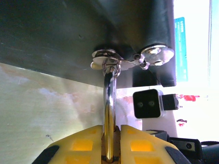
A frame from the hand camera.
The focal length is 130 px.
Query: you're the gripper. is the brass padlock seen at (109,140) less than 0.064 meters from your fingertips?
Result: yes
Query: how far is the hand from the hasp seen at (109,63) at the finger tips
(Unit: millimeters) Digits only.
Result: 50
